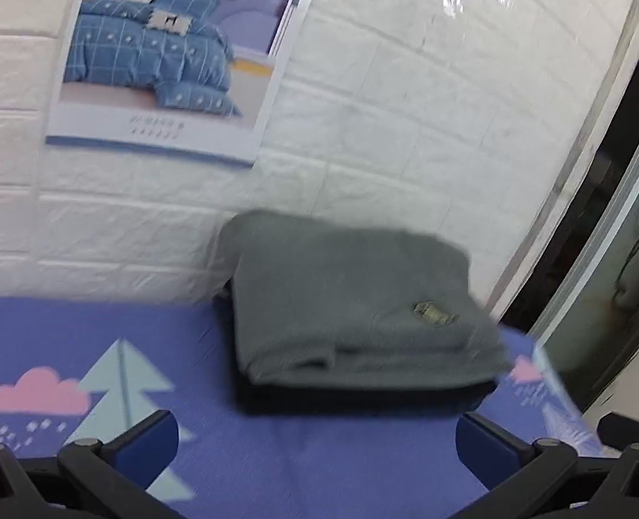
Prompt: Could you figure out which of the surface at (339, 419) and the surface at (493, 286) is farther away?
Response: surface at (493, 286)

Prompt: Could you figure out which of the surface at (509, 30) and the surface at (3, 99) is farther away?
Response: surface at (509, 30)

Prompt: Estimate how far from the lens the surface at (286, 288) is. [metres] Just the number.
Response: 0.38

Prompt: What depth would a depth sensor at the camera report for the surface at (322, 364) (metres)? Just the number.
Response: 0.34

